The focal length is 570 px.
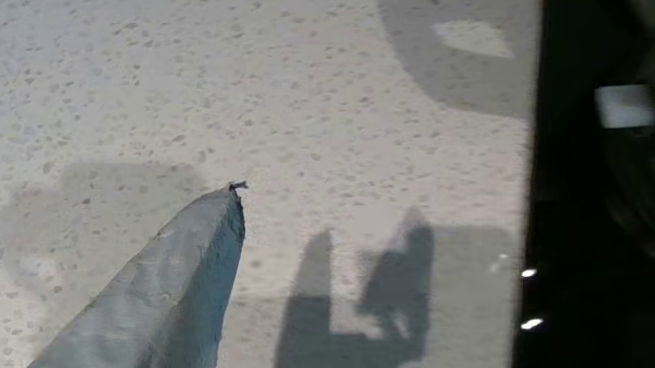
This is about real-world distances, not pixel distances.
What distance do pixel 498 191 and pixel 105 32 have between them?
19.1 cm

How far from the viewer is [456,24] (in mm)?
292

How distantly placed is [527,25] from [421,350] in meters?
0.18

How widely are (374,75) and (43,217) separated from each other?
6.02 inches

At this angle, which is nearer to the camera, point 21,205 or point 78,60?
point 21,205

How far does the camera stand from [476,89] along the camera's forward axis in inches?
10.96

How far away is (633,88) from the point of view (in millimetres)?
223

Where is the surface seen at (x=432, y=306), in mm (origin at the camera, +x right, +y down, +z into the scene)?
(44, 52, 236)

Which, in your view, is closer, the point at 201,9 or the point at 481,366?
the point at 481,366

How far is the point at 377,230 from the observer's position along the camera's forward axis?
248 millimetres

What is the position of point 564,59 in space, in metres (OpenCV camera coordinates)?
(0.121, -0.064, 0.284)

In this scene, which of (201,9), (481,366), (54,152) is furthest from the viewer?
(201,9)

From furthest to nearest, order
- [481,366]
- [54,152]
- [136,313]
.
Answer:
1. [54,152]
2. [481,366]
3. [136,313]

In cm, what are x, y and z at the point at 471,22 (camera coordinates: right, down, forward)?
(7.4, -8.3, 29.3)

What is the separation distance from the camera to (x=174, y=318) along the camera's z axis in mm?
93

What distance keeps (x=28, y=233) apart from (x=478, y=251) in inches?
7.19

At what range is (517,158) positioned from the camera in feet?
0.87

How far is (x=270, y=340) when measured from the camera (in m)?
0.23

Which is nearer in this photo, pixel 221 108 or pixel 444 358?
pixel 444 358

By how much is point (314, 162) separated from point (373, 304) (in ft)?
0.22

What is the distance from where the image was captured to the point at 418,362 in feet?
0.75

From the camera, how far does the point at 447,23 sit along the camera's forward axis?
0.29 meters

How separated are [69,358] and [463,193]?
0.656 ft
